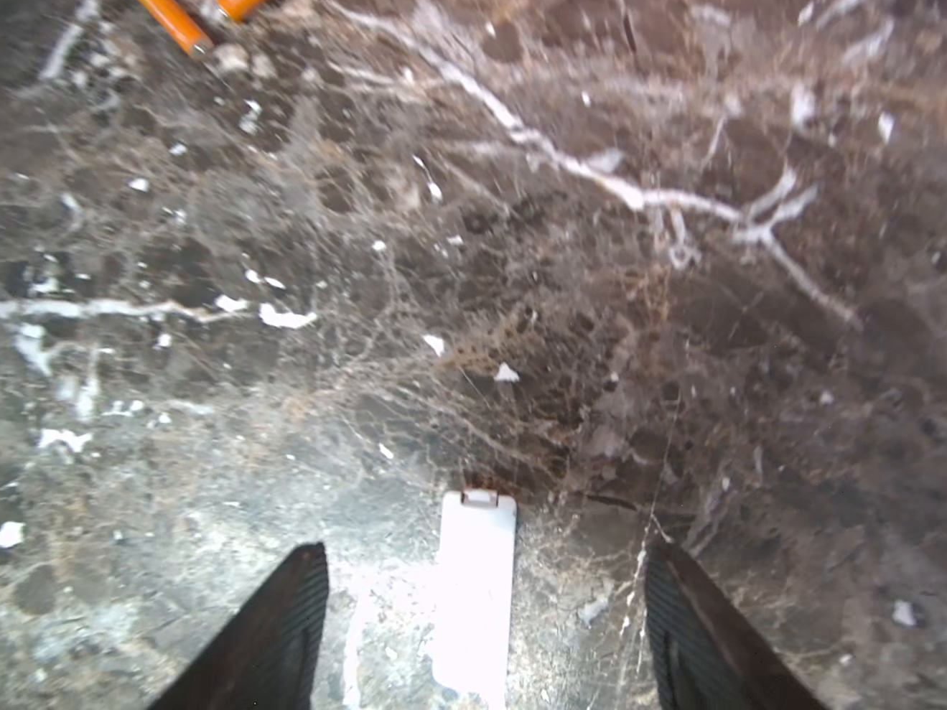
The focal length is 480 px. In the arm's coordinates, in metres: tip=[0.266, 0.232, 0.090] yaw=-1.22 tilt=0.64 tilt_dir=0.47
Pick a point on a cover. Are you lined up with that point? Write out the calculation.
Cover: pixel (474, 595)
Going straight down, the gripper lands at: (495, 489)
Gap right in the picture ≈ -0.008 m
Gap up in the picture ≈ -0.032 m
Picture right, in the arm's axes = (cos(yaw), sin(yaw)) = (cos(-1.22), sin(-1.22)) = (0.344, -0.939)
Picture up, in the arm's axes = (-sin(yaw), cos(yaw)) = (0.939, 0.344)
Move = gap right · picture right + gap up · picture up = -0.008 · (0.344, -0.939) + (-0.032) · (0.939, 0.344) = (-0.033, -0.003) m
Target = tip + move = (0.266, 0.232) + (-0.033, -0.003) = (0.233, 0.229) m
Distance to move = √((-0.033)² + (-0.003)²) = 0.033 m
Lined up (within 0.02 m)? 0.033 ≥ 0.02, so no
